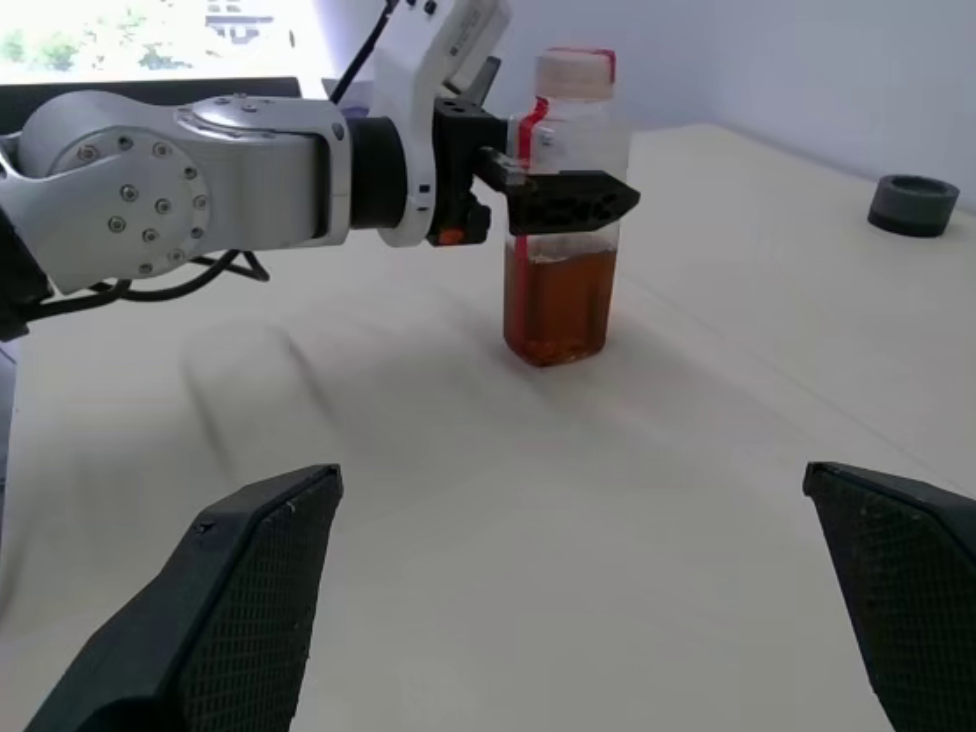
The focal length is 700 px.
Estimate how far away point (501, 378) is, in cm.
39.4
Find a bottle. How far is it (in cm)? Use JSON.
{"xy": [559, 272], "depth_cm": 36.7}
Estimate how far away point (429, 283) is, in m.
0.482
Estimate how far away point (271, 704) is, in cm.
7.4
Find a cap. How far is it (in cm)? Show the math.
Position in the image: (571, 71)
Edge pixels: (538, 73), (615, 73)
Span in the image = 615 - 538 = 77 px
Physical span ≈ 3.7 cm
Distance from the camera = focal length * physical span / span in the image = 700 * 3.7 / 77 = 33.6 cm
